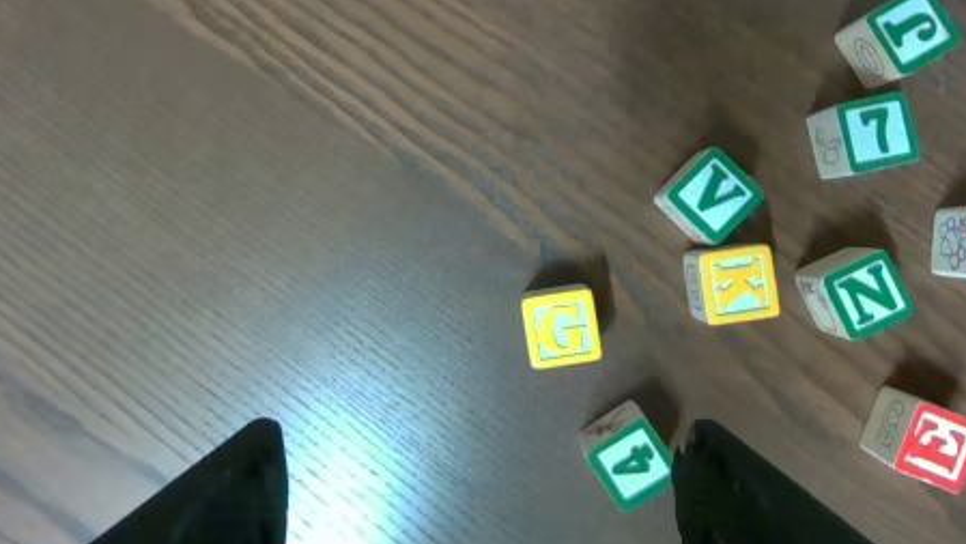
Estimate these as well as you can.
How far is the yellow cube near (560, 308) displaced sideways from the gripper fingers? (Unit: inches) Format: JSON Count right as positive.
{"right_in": 1.4}
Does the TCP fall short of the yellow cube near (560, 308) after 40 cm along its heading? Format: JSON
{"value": false}
